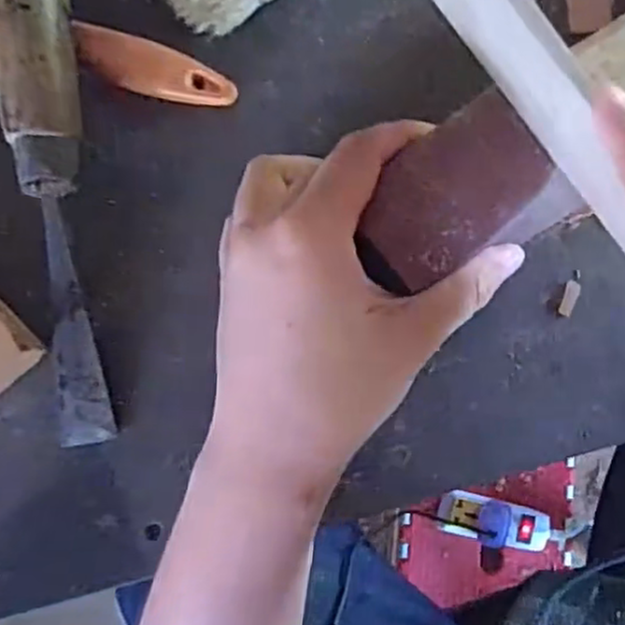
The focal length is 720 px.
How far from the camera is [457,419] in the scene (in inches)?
12.23

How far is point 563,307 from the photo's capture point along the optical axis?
306 millimetres

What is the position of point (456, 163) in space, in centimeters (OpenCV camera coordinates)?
(5.9, -5.9, 28.2)

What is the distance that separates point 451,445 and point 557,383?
0.055 m

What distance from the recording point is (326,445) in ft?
0.870

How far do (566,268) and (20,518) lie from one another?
0.259m

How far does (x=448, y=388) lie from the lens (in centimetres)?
31.2

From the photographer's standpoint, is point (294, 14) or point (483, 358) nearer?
point (483, 358)

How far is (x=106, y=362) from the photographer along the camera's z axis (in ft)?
1.106

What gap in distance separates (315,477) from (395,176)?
0.118 metres

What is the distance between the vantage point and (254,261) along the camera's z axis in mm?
268

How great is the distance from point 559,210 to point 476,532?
1.741 ft

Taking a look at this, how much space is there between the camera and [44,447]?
340 mm

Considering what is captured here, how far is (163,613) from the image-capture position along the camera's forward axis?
27.7 centimetres

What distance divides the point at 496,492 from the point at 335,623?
39.9 centimetres

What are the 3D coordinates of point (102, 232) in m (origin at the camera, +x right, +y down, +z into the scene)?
(-0.084, -0.033, 0.341)

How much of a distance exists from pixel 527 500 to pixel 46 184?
0.654 meters

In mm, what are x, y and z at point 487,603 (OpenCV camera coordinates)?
(150, 248, 581)

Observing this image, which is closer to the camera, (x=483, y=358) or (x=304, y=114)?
(x=483, y=358)

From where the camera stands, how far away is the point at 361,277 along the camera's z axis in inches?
10.70
